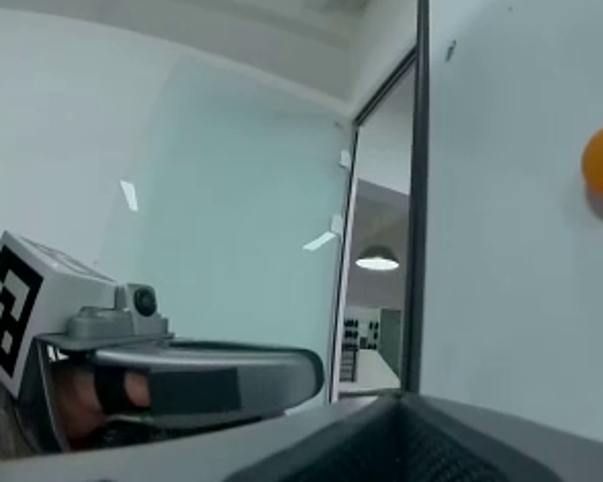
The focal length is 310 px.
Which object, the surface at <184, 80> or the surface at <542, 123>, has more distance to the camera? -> the surface at <184, 80>
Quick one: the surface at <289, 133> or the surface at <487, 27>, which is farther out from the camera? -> the surface at <289, 133>
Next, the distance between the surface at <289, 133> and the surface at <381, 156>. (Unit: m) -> 0.67 m
